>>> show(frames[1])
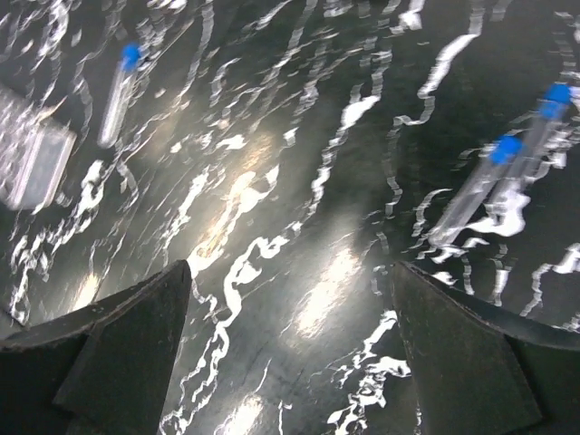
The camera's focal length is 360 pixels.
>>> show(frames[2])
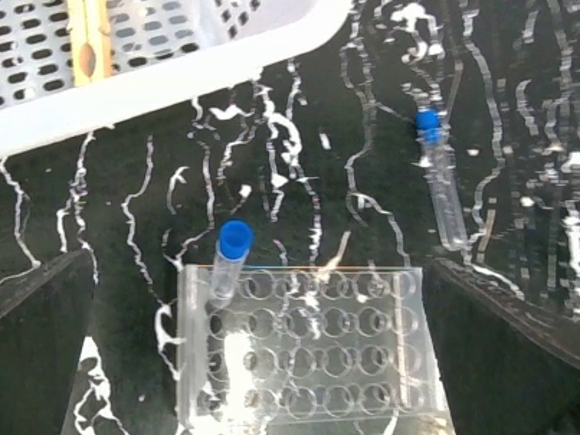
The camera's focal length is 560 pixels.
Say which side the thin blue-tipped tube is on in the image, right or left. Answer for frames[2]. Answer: right
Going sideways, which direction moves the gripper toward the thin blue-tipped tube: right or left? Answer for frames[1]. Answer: left
